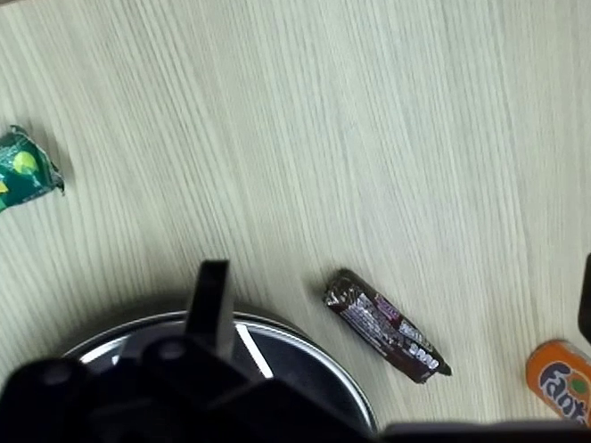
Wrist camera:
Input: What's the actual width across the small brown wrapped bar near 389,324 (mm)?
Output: 36 millimeters
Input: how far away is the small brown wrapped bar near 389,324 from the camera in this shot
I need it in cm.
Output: 51.3 centimeters
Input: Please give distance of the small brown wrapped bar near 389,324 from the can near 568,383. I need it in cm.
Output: 16.8 centimeters
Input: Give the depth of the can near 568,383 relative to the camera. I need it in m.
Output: 0.545 meters
